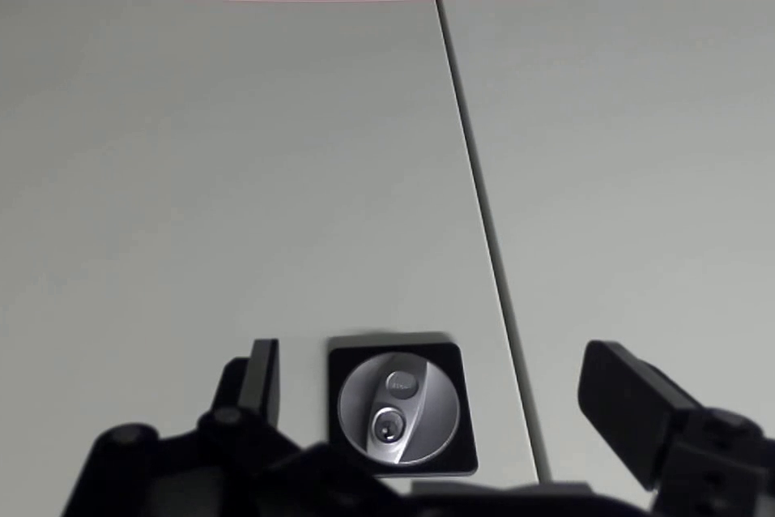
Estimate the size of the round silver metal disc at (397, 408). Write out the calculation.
Physical size ~ 7.4 cm
Opposite edges: (341, 389), (456, 428)
Size in the image = sqrt((456 - 341)**2 + (428 - 389)**2) = 121 px
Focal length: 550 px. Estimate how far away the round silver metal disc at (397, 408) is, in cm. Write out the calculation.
Distance from the camera = focal length * physical size / size in the image = 550 * 7.4 / 121 = 33.6 cm
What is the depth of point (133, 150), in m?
0.52
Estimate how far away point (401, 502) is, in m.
0.09
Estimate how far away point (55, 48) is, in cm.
63.2
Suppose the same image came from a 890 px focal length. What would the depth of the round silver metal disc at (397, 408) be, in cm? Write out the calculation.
Distance from the camera = focal length * physical size / size in the image = 890 * 7.4 / 121 = 54.4 cm
